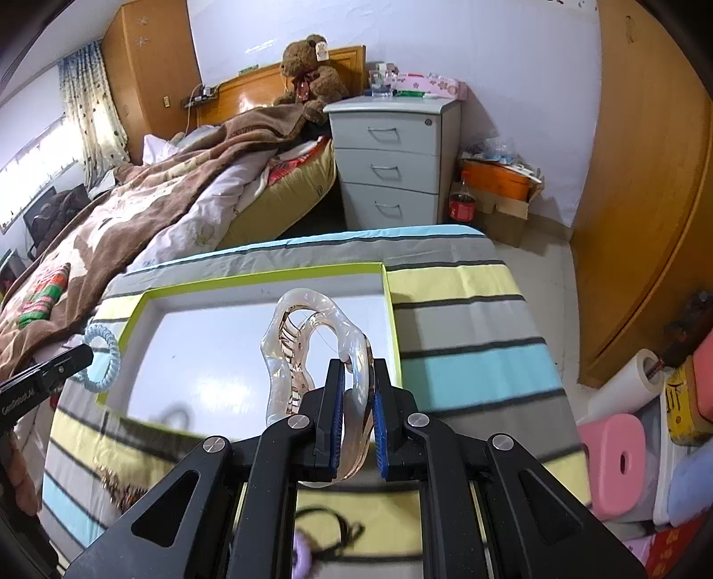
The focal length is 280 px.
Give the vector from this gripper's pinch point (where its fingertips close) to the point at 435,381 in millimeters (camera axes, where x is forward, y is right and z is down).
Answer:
(65, 60, 25)

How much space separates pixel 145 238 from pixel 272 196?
405 millimetres

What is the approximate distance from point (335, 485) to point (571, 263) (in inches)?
51.31

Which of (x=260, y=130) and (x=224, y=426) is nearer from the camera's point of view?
(x=224, y=426)

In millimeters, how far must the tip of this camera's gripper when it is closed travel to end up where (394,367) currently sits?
61

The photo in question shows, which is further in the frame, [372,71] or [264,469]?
[372,71]

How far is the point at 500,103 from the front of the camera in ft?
2.68

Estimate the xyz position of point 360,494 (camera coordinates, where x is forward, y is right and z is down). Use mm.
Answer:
(144, 4, 125)

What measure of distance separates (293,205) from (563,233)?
1.25 meters

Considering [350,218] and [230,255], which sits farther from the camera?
[350,218]

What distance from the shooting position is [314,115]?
0.83 meters

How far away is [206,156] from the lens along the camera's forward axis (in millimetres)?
853

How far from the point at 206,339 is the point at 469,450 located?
0.814ft

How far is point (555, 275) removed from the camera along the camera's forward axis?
0.91 metres

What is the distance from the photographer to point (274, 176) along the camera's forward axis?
80.1 centimetres

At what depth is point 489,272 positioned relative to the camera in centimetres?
26.3

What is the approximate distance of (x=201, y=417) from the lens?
0.18 m

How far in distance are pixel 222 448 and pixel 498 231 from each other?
1.20m

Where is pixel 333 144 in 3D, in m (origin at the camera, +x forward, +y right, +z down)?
(0.866, -0.076, -0.553)

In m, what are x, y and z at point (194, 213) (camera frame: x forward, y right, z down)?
(0.561, -0.388, -0.209)

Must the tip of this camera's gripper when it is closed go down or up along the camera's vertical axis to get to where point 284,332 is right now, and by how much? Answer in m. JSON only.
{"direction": "up", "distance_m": 0.020}

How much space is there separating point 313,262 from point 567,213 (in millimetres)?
1314

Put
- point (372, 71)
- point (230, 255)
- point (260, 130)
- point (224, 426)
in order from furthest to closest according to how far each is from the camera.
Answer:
point (372, 71), point (260, 130), point (230, 255), point (224, 426)

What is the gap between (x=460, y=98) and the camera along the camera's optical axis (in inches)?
32.27

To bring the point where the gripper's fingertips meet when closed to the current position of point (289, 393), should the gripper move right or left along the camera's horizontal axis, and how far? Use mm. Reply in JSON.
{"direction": "left", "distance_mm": 30}

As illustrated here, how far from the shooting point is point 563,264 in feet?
3.10

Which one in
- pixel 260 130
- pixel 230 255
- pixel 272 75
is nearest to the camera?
pixel 230 255
